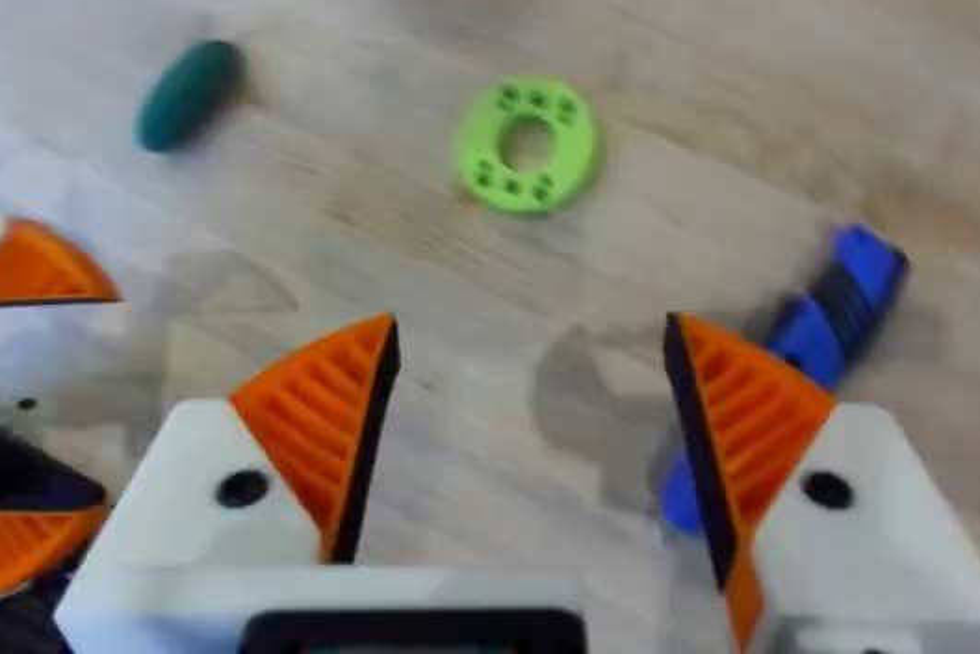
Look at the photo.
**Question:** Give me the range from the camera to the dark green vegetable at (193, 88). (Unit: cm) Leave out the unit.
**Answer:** 45.5

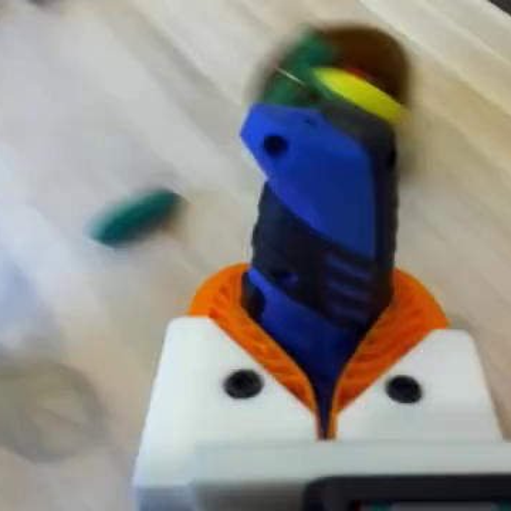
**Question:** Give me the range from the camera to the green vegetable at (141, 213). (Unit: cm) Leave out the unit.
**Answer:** 50.8

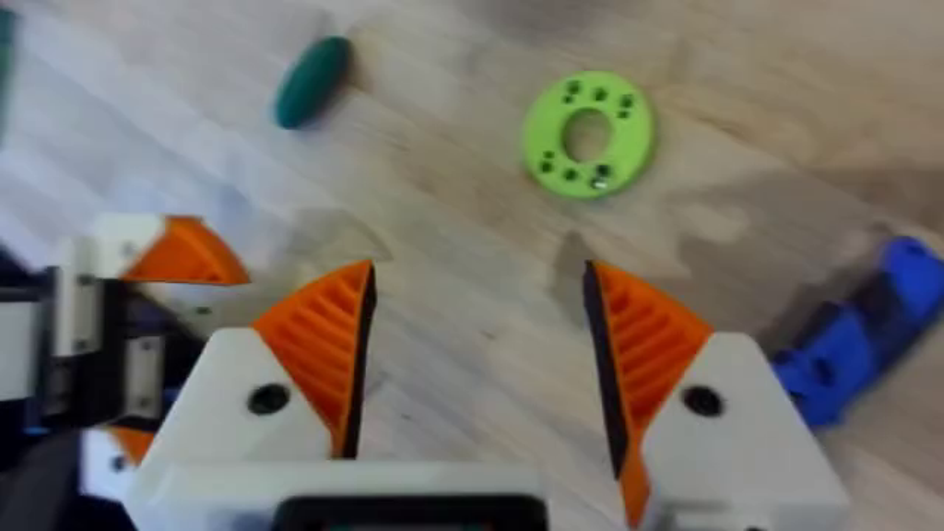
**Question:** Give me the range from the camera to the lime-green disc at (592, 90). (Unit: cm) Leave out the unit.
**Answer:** 36.9

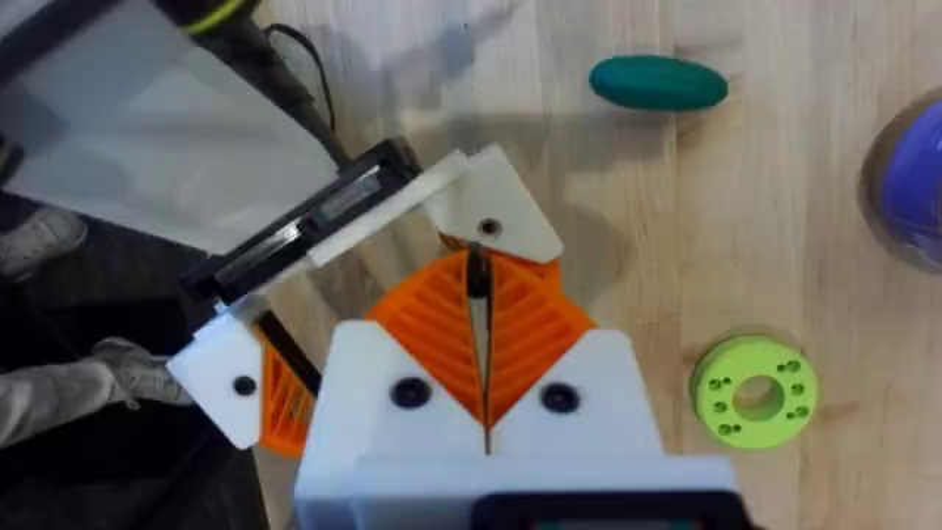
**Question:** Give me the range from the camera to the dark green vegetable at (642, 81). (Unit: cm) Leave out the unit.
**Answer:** 34.8

